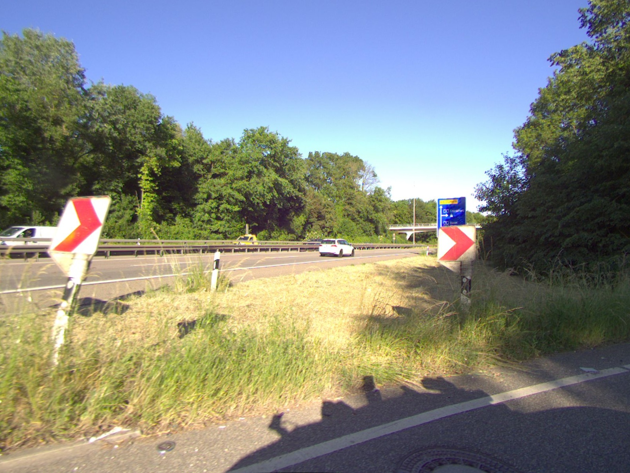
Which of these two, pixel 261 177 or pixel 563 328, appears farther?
pixel 261 177

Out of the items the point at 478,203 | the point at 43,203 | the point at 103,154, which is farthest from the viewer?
the point at 103,154

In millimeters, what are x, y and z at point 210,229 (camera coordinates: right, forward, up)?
(-15620, 57090, 940)

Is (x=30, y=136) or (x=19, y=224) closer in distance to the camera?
(x=19, y=224)

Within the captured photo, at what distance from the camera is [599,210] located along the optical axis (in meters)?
17.1

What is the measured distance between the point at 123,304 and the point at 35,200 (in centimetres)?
4040

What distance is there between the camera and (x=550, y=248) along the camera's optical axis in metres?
17.4

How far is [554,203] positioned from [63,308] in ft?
70.6

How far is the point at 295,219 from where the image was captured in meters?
77.8

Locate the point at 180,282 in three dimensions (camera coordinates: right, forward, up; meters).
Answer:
(-3.31, 9.42, -1.09)

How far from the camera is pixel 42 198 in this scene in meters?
39.0

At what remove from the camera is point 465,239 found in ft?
18.7

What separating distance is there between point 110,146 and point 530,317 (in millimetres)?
48722

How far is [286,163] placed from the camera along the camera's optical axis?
66.5 m

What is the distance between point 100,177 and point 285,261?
122 ft

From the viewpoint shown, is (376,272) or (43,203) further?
(43,203)

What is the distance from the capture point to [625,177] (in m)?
15.6

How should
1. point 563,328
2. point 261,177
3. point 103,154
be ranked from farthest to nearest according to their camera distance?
point 261,177
point 103,154
point 563,328

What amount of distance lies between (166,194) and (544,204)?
49.0m

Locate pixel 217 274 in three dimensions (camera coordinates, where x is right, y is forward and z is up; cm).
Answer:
(-261, 1019, -96)

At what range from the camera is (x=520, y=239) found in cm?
2408

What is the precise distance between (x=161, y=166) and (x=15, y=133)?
56.8 feet

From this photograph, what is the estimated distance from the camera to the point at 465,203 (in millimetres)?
38217
